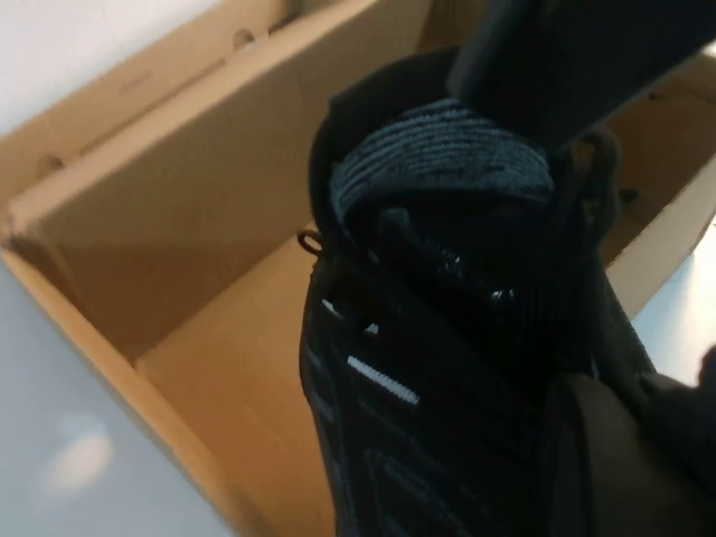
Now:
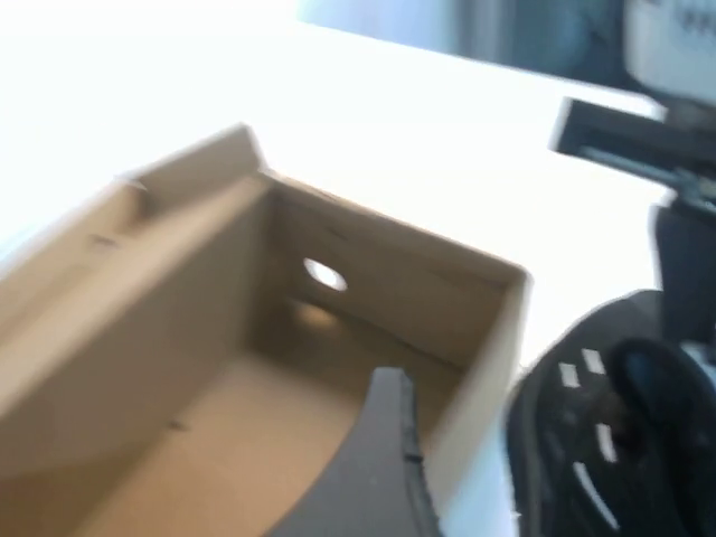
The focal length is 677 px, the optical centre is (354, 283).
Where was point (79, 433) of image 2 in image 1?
[206, 224]
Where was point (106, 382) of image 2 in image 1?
[237, 173]
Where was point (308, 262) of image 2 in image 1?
hidden
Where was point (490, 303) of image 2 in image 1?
[696, 128]
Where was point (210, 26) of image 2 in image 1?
out of view
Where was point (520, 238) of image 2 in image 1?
out of view
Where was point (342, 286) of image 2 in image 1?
hidden
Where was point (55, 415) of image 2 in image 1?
[183, 197]
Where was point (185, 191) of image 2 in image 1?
out of view
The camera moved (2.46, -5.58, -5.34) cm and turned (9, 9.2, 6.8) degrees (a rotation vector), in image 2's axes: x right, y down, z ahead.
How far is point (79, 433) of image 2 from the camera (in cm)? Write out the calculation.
Match in image 1: (206, 224)
Lens distortion: small
Without the rotation = (206, 224) rotated by (-9, -9.2, -6.8) degrees = (87, 356)
Disparity in y = 356 − 433 = -77 px
Pixels from centre = 356 − 283 = 73 px
Depth = (focal length × move down − pixels from centre × move ahead) / disparity = (677 × (-5.58) − 73 × (-5.34)) / (-77) = (-3777.66 − (-389.82)) / (-77) = -3387.84 / (-77) = 44.0 cm
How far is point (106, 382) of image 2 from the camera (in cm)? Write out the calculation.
Match in image 1: (237, 173)
Lens distortion: small
Without the rotation = (237, 173) rotated by (-9, -9.2, -6.8) degrees = (117, 300)
Disparity in y = 300 − 382 = -82 px
Pixels from centre = 300 − 283 = 17 px
Depth = (focal length × move down − pixels from centre × move ahead) / disparity = (677 × (-5.58) − 17 × (-5.34)) / (-82) = (-3777.66 − (-90.78)) / (-82) = -3686.88 / (-82) = 45.0 cm
